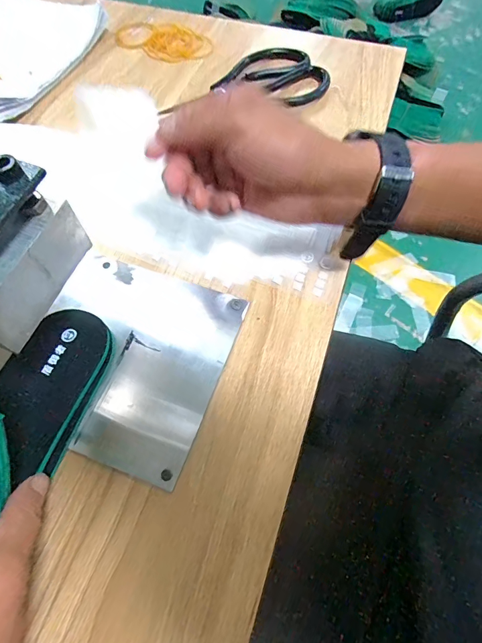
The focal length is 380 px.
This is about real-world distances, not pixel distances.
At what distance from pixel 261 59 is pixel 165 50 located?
12.0 cm

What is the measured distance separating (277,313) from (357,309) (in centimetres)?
91.7

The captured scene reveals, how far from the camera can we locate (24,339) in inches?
8.09

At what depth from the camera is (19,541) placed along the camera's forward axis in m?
0.181

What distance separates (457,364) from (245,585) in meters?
0.370

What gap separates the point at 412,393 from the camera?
0.425m

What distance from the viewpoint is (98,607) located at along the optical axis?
20.4 cm

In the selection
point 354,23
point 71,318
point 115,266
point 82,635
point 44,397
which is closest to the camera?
point 82,635

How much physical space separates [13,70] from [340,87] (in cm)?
36.7

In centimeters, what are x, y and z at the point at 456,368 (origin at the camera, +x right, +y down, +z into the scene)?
(25.7, 5.6, 45.2)

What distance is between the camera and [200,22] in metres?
0.475

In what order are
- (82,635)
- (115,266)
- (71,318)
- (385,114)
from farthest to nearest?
1. (385,114)
2. (115,266)
3. (71,318)
4. (82,635)

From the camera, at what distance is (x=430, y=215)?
25.1 cm

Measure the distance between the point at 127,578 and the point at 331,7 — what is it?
2.176m

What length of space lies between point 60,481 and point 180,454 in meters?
0.074

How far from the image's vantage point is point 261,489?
23.2 centimetres

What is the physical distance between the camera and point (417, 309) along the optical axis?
114.9 cm

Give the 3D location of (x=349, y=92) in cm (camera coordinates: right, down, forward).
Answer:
(11.7, -24.8, 41.1)

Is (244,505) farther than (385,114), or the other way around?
(385,114)

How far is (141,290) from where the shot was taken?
299 mm

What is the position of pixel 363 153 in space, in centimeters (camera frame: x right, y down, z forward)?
(7.4, -10.2, 23.0)

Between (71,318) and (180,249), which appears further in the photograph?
(180,249)

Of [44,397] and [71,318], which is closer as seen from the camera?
[44,397]
